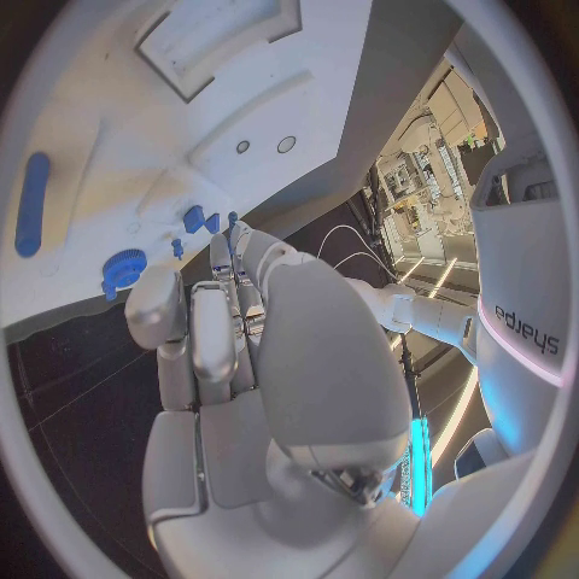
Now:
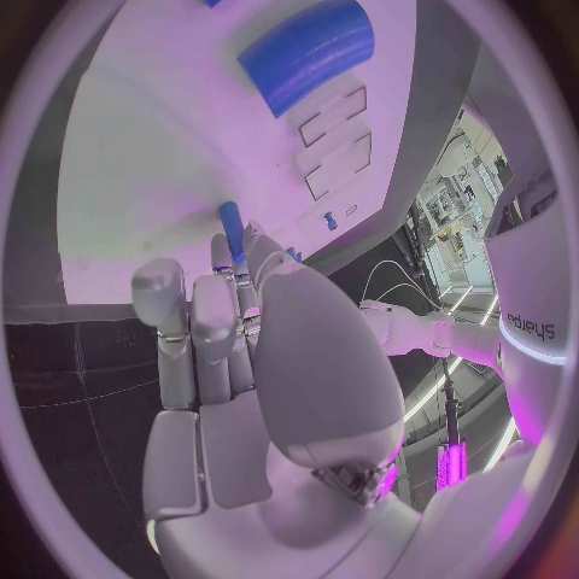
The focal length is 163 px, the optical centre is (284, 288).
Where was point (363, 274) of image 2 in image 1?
[316, 241]
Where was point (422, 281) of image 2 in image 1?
[379, 250]
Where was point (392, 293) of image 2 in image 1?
[350, 261]
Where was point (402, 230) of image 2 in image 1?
[360, 197]
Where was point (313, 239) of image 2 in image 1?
[236, 194]
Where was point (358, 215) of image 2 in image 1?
[305, 161]
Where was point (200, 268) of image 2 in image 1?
[70, 258]
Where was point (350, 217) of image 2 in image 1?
[291, 162]
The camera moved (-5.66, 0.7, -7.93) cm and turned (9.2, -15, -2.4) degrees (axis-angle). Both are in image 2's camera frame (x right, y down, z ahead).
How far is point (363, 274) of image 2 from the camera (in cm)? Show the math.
In image 1: (316, 241)
Lens distortion: too large to triangulate
Depth ≈ 71.3 cm
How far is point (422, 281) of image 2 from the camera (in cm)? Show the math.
In image 1: (379, 250)
Lens distortion: too large to triangulate
Depth ≈ 59.2 cm
